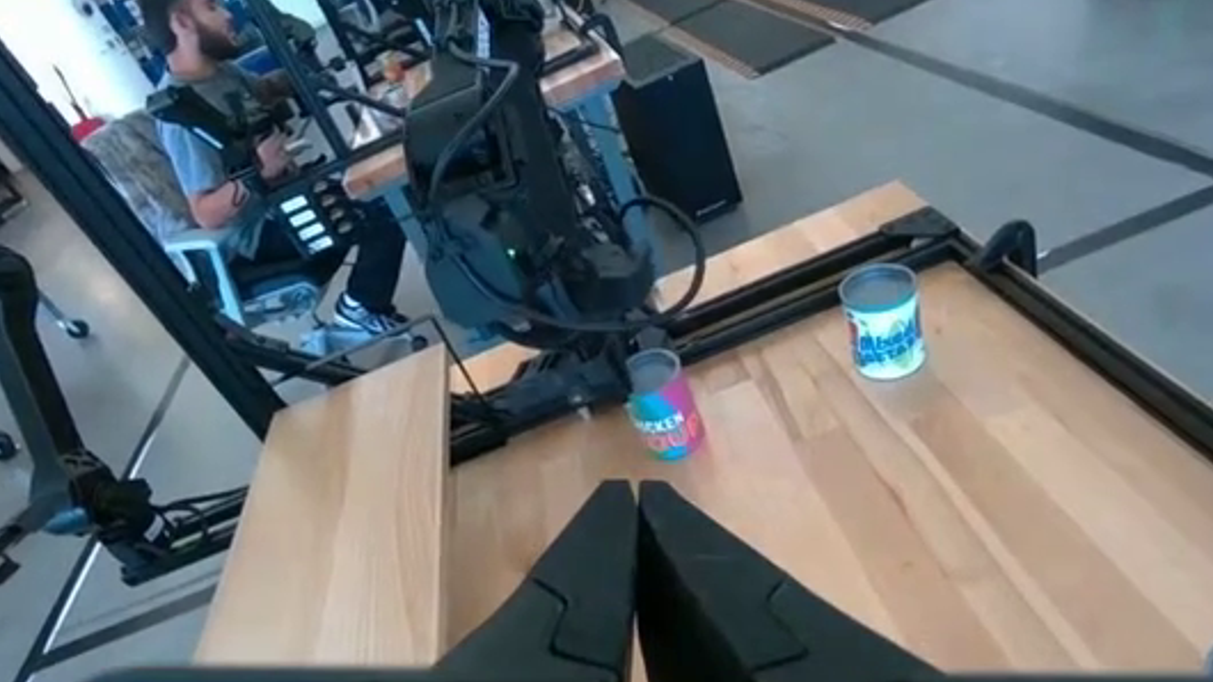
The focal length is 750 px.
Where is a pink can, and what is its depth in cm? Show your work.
Location: (664, 410)
Edges: (640, 351), (680, 458)
Span in pixels = √((680 - 640)² + (458 - 351)²) = 114 px
True span ≈ 10.8 cm
Distance from the camera = focal length · true span / span in pixels = 750 · 10.8 / 114 = 71.1 cm
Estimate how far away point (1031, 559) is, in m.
0.502
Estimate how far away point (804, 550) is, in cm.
57.8
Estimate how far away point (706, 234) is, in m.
2.723
